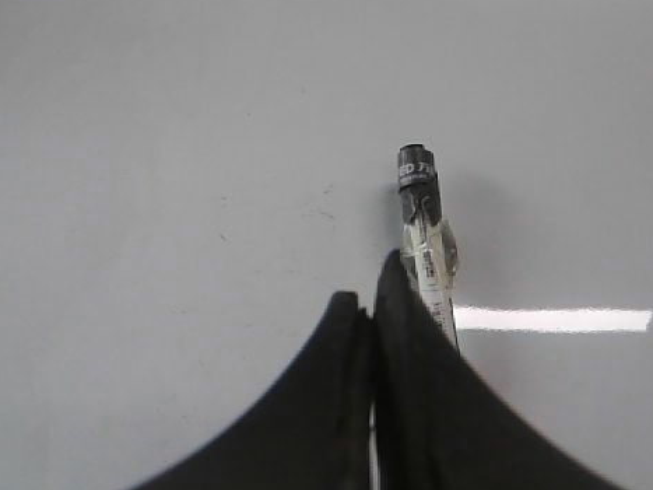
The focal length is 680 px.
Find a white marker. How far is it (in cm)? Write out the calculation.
Position in the image: (424, 214)
Edges: (403, 248), (456, 245)
Span in pixels = √((456 - 403)² + (248 - 245)²) = 53 px
Real span ≈ 2.9 cm
Depth = focal length · real span / span in pixels = 680 · 2.9 / 53 = 37.2 cm
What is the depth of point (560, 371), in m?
0.350
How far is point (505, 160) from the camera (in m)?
0.380
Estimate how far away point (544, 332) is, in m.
0.355
